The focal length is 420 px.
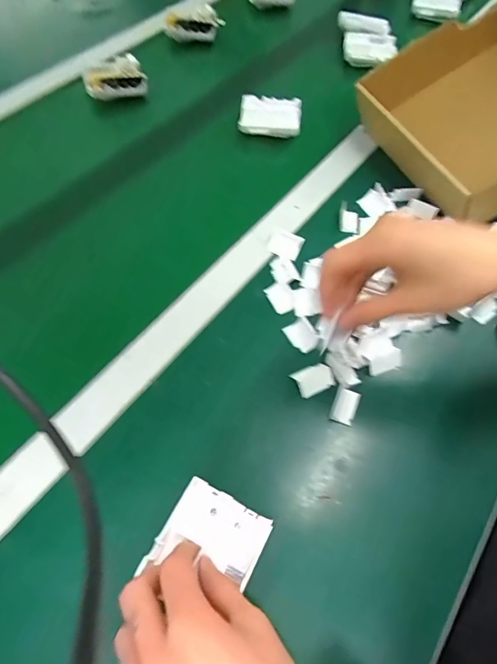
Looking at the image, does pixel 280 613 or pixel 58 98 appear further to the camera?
pixel 58 98

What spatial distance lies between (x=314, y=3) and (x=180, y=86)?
40.1 centimetres

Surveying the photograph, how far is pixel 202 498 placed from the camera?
0.324 metres

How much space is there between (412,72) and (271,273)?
35.4 centimetres

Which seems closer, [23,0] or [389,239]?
[389,239]

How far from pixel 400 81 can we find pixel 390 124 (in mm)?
117

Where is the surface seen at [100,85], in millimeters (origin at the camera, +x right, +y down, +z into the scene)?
(-203, -339, 583)

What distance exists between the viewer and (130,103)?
24.68 inches

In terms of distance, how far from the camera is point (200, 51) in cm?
70.5

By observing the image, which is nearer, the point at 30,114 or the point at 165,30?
the point at 30,114

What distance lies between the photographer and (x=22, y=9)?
860 mm

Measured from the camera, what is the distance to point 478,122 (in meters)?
0.523

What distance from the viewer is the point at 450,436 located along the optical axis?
41.0 centimetres

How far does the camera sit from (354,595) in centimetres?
37.4

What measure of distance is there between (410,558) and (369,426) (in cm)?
11.9

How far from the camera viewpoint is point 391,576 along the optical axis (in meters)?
0.379

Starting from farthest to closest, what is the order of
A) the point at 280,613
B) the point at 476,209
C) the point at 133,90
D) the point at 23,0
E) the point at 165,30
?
the point at 23,0 → the point at 165,30 → the point at 133,90 → the point at 476,209 → the point at 280,613

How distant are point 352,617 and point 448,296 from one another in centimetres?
28.5

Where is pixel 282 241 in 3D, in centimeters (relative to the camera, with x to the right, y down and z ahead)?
(3.9, -10.1, 47.5)

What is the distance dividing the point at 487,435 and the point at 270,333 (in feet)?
0.737

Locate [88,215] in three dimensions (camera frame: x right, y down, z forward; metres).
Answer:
(-0.229, -0.166, 0.609)

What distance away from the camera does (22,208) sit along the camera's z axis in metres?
0.660

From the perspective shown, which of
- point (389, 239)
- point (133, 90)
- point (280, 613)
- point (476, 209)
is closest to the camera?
point (389, 239)
